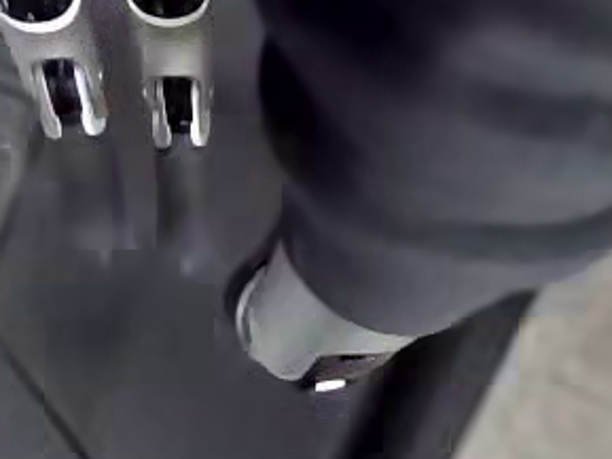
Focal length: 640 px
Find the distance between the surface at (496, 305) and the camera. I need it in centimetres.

22.4

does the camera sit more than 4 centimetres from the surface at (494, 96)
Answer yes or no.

yes

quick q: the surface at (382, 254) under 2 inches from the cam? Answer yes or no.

no

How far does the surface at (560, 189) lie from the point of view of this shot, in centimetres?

8.0

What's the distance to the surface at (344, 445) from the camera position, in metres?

0.251

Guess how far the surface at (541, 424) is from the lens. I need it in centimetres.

20.9

